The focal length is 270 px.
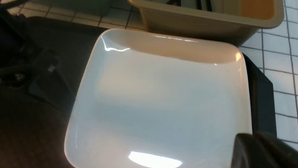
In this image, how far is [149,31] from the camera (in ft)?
1.478

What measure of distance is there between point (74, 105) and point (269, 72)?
0.309 meters

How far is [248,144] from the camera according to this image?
0.097 meters

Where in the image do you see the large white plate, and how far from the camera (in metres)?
(160, 105), 0.391 metres

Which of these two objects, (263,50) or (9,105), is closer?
(9,105)

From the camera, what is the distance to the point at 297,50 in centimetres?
46.5

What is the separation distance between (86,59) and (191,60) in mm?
167

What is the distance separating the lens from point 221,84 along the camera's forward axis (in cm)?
41.3

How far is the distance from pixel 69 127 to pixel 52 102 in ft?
0.149

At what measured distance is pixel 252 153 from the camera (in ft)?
0.299

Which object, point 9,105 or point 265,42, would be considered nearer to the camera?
point 9,105

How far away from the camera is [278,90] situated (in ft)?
1.380

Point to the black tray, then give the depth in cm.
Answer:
(16, 143), 35.2 cm

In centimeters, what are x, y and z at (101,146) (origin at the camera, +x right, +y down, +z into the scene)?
(-6.2, 8.1, 35.4)

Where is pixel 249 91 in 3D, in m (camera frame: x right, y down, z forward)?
(0.149, 0.011, 0.401)

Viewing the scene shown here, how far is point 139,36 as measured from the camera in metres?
0.431

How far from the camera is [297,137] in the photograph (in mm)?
379

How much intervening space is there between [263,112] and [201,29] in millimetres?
150
